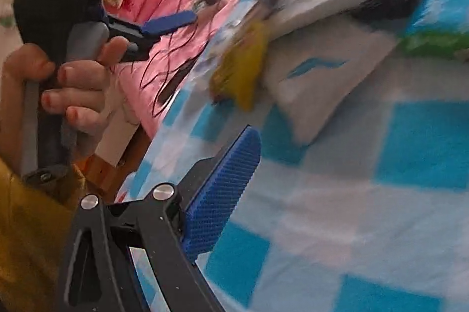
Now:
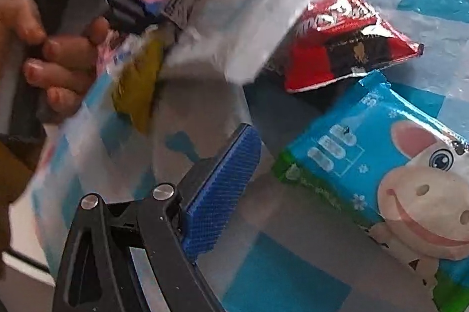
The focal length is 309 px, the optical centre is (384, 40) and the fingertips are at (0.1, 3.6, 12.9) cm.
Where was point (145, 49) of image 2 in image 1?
[245, 28]
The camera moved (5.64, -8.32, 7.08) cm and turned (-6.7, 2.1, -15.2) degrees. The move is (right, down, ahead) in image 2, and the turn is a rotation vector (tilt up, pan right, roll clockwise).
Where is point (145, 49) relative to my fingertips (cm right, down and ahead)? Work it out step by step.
Same point in image 1: (245, 28)
Lens distortion: too large to triangulate
Depth ≈ 18.1 cm
Right of the camera ≈ -18.1 cm
Down from the camera ≈ 0.7 cm
Offset = (right, down, depth) - fingertips = (-18.1, 0.7, 18.1) - (0.1, 3.6, 12.9) = (-18.2, -2.9, 5.2) cm
Between the fingers? no
